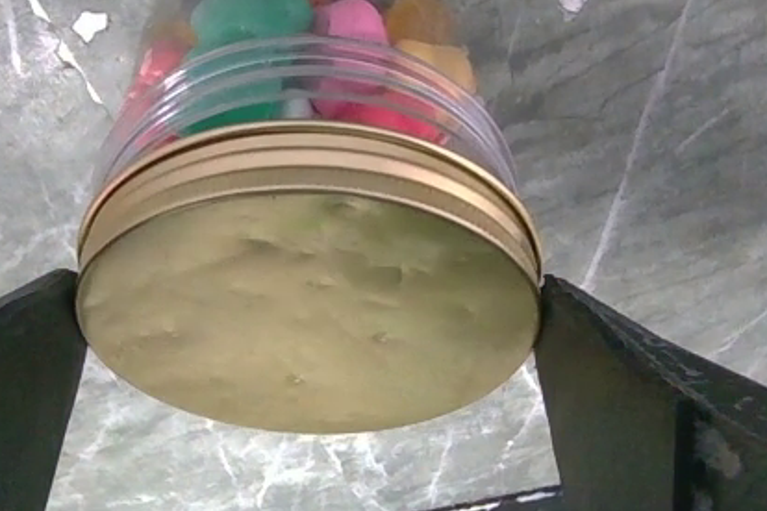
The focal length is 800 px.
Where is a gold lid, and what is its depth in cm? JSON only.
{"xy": [306, 300], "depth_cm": 13.6}
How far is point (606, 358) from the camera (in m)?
0.11
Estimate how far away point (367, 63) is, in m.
0.14
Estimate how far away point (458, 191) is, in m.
0.12
